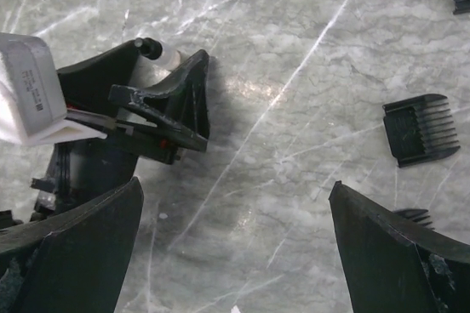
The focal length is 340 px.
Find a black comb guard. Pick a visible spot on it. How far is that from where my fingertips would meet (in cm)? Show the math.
Where the fingertips would meet: pixel (235, 191), depth ≈ 14.9 cm
Black comb guard: pixel (420, 128), depth ≈ 24.5 cm
Ahead = object depth − fingertip depth = 24.5 − 14.9 = 9.6 cm
Right of the fingertips ≈ 13.3 cm
Down from the fingertips ≈ -3.4 cm
Distance = √(ahead² + right² + down²) = √(9.6² + 13.3² + (-3.4)²) = 16.8 cm
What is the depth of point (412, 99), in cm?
25.0
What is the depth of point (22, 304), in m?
0.07
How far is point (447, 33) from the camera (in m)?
0.25
